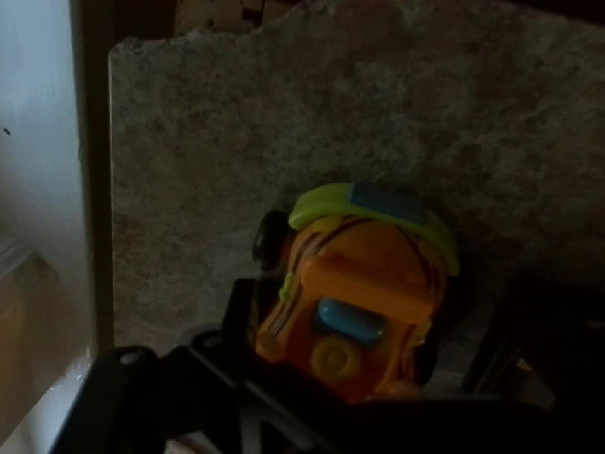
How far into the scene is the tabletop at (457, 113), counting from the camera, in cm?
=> 18.4 cm
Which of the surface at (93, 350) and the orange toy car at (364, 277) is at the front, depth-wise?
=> the orange toy car at (364, 277)
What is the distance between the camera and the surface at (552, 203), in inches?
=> 7.6 in
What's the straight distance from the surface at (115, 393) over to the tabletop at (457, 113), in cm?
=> 15.6 cm
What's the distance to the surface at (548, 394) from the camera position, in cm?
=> 23.1 cm
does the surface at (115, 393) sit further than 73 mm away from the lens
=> yes
